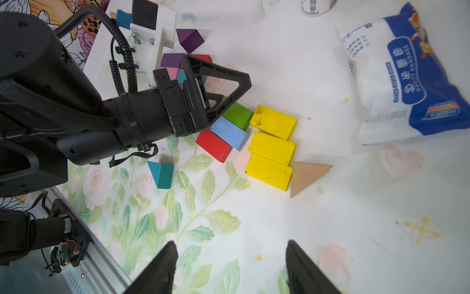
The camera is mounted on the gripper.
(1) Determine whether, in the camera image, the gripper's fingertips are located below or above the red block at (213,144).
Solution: Below
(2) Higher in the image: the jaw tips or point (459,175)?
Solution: Point (459,175)
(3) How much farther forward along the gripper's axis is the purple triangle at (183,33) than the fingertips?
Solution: About 32.6 cm
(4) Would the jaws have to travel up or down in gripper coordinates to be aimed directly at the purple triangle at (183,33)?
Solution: Up
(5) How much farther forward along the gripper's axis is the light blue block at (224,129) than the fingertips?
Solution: About 19.1 cm
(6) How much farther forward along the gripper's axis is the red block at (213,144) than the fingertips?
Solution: About 18.5 cm
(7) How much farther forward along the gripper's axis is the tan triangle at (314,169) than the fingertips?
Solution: About 10.1 cm
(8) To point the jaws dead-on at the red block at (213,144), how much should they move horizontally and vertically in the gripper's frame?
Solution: Left: 3.1 cm; down: 2.1 cm
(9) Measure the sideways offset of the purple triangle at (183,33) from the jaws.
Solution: Left: 9.6 cm
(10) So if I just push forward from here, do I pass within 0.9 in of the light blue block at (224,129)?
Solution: Yes
